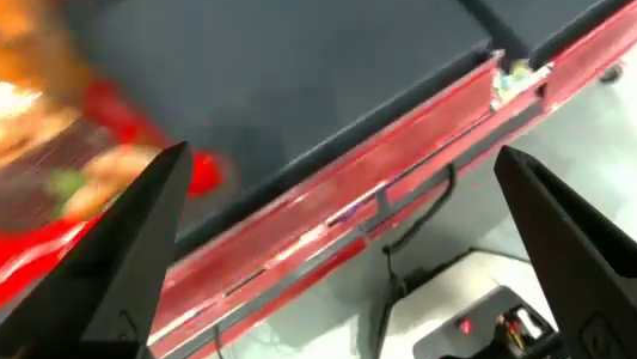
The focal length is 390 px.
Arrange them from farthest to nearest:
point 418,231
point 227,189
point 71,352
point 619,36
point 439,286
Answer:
point 418,231
point 439,286
point 619,36
point 227,189
point 71,352

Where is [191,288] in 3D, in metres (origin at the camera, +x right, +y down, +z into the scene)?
(-0.060, 0.053, 0.188)

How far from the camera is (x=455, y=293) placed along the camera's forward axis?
2.966ft

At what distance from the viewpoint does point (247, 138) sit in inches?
7.61

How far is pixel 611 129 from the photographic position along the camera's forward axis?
116.2cm

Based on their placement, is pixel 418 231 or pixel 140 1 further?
pixel 418 231

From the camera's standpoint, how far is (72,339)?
0.065 metres

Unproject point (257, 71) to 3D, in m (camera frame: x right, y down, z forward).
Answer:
(-0.031, -0.056, 0.203)

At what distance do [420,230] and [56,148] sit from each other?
1.022 m

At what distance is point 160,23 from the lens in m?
0.210

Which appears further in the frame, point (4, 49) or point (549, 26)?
point (549, 26)

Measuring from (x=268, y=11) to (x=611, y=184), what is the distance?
1268 millimetres

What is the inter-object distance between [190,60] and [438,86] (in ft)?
0.429

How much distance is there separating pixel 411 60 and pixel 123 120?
0.141 meters

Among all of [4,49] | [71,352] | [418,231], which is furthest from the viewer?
[418,231]

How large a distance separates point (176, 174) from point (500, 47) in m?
0.193

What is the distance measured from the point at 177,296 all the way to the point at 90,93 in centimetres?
9.8

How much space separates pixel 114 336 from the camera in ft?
0.248

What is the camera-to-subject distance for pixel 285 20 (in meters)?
0.210

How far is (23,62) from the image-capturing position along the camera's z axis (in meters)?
0.135

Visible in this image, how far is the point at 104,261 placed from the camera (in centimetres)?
8.2

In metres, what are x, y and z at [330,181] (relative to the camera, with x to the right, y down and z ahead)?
(0.006, 0.001, 0.192)

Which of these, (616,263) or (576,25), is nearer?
(616,263)
